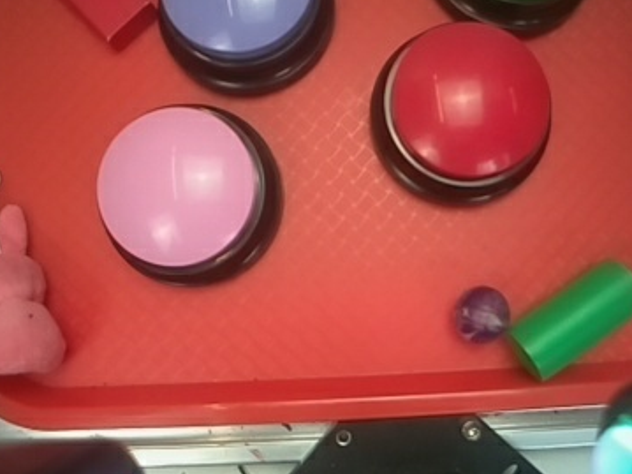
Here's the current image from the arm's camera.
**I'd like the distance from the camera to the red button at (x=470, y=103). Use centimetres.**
Approximately 25.0 centimetres.

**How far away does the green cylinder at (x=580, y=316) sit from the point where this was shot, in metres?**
I'd say 0.249 metres.

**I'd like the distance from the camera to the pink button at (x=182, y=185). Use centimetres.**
About 25.9 centimetres from the camera.

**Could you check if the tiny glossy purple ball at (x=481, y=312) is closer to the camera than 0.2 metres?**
no

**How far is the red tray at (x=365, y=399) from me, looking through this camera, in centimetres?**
Maybe 26.5 centimetres.

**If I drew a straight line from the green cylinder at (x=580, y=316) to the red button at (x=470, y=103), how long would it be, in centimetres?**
About 10.7 centimetres.

